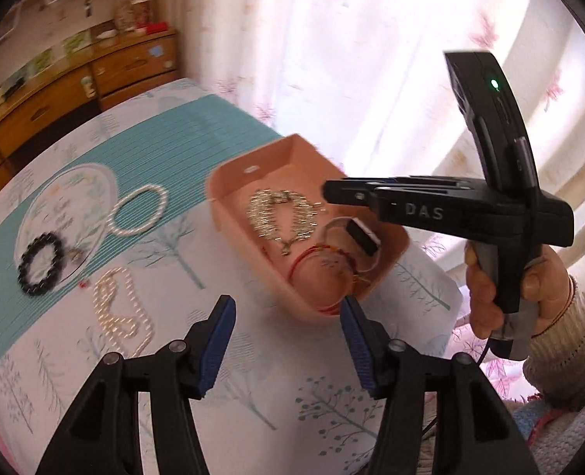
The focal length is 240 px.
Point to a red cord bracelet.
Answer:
(314,262)

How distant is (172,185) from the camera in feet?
0.82

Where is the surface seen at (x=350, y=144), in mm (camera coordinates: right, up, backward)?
(111, 177, -421)

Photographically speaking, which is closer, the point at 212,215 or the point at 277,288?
the point at 277,288

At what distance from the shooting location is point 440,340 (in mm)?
202

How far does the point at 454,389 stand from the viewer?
4.8 cm

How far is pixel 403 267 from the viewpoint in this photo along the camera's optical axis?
9.48 inches

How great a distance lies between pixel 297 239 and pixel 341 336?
101mm

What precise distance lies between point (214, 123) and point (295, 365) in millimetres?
340

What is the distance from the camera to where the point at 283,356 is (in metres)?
0.18

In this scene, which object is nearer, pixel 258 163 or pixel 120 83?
pixel 258 163

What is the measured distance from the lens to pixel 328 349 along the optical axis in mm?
188

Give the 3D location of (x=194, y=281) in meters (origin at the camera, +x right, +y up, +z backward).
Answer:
(-0.088, -0.040, -0.200)

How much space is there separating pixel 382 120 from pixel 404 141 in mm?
58

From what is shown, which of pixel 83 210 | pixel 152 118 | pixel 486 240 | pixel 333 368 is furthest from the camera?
pixel 152 118

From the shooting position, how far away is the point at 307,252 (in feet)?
0.70

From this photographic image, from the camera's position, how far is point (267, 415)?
0.15 m

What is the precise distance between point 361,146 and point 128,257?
1.331ft
